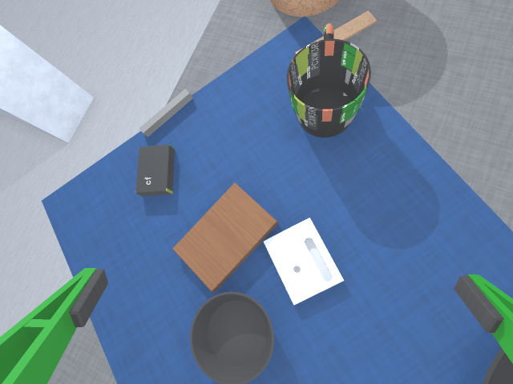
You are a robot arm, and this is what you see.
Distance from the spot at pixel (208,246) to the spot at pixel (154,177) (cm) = 11
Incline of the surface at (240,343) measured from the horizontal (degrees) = 0
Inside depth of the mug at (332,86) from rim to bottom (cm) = 7
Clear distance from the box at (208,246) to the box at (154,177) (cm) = 5
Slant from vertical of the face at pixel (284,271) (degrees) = 90
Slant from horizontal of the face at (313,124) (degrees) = 85
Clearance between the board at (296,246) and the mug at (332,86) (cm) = 9
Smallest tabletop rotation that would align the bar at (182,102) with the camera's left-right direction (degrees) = 40
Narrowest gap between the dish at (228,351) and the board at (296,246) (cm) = 3
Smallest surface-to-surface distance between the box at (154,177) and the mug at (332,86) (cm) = 15
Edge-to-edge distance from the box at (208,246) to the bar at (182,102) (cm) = 13
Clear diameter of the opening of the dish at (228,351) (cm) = 8
